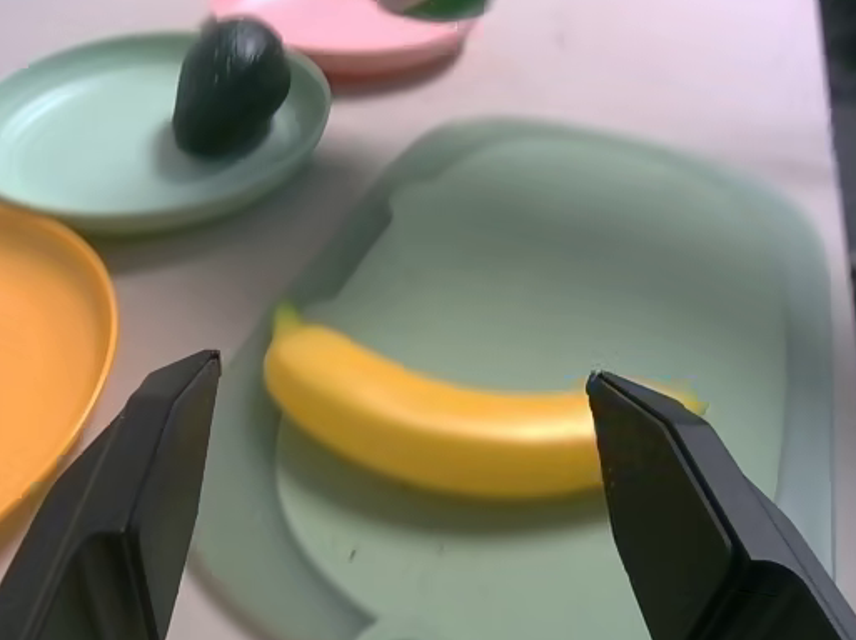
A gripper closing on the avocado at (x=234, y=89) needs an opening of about 57 mm.
